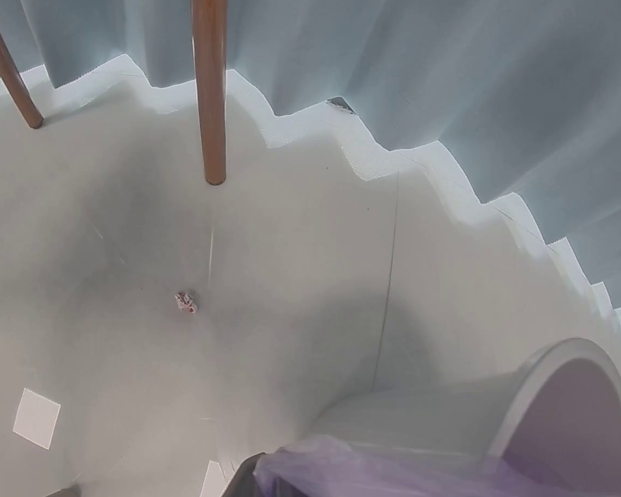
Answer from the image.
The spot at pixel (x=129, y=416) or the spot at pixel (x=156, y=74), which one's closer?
the spot at pixel (x=129, y=416)
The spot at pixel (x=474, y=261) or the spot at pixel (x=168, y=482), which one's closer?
the spot at pixel (x=168, y=482)
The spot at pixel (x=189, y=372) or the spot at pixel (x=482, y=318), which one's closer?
the spot at pixel (x=189, y=372)
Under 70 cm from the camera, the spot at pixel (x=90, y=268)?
yes
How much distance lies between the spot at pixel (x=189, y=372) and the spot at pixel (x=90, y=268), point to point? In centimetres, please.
about 17.6 cm
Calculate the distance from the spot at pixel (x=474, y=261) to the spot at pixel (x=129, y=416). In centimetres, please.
about 55.0 cm
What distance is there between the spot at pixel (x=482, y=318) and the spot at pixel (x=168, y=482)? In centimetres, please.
about 48.8 cm
